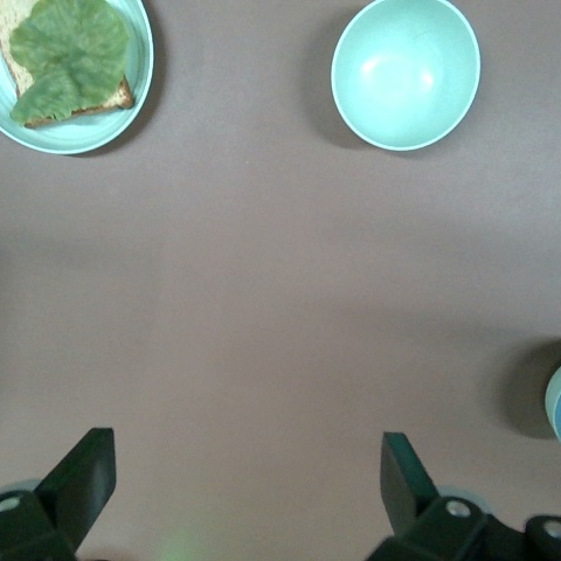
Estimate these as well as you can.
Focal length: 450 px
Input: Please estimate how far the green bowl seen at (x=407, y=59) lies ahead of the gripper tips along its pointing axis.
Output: 307 mm
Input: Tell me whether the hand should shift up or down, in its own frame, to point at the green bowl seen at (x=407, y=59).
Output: Up
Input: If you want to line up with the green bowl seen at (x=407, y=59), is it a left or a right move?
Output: Right
